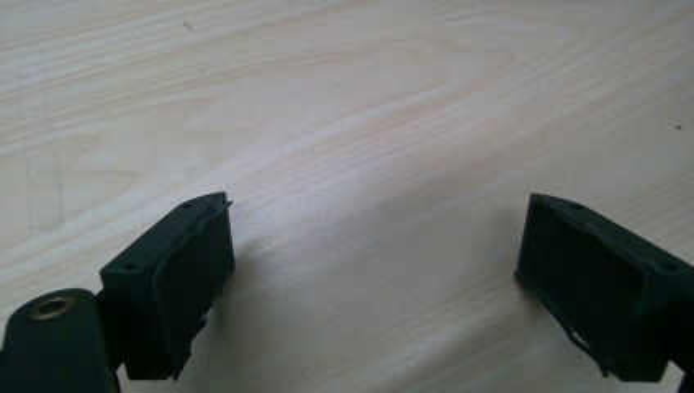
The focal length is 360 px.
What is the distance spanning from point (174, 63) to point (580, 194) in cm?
15.7

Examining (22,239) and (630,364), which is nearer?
(630,364)

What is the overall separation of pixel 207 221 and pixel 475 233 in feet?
0.254

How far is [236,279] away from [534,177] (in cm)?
10.1

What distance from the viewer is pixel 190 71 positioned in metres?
0.139

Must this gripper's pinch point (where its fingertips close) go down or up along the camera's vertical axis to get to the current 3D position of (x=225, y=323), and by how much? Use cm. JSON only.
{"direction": "down", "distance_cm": 2.7}

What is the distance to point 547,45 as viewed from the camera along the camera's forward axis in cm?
14.7

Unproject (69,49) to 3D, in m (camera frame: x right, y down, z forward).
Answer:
(-0.114, -0.060, 0.145)

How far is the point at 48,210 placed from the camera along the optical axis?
112mm

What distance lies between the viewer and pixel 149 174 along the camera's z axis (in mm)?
118

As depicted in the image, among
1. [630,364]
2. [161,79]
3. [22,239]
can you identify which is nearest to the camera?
[630,364]

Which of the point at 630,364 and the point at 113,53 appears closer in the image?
the point at 630,364

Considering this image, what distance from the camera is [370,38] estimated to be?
148mm

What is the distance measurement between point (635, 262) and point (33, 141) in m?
0.175

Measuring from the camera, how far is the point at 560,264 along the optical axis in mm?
78

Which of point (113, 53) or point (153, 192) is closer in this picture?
point (153, 192)

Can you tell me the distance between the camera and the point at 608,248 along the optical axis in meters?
0.066

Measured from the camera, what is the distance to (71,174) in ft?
0.388

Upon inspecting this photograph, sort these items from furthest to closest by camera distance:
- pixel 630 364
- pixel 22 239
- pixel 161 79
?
pixel 161 79 > pixel 22 239 > pixel 630 364

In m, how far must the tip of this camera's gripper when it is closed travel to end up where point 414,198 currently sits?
0.014

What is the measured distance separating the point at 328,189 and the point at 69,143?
3.67 inches

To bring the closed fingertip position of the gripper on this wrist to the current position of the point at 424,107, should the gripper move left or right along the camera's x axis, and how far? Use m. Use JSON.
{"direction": "right", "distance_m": 0.019}

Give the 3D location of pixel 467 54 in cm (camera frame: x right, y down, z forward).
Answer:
(4.9, -5.8, 14.4)

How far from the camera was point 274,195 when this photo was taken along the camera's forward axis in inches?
4.53

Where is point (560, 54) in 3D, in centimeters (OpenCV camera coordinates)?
(8.8, -5.8, 14.5)

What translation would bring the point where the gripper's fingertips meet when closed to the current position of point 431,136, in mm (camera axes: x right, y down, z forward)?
(20, -29, 12)

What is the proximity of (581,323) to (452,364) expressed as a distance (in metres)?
0.034
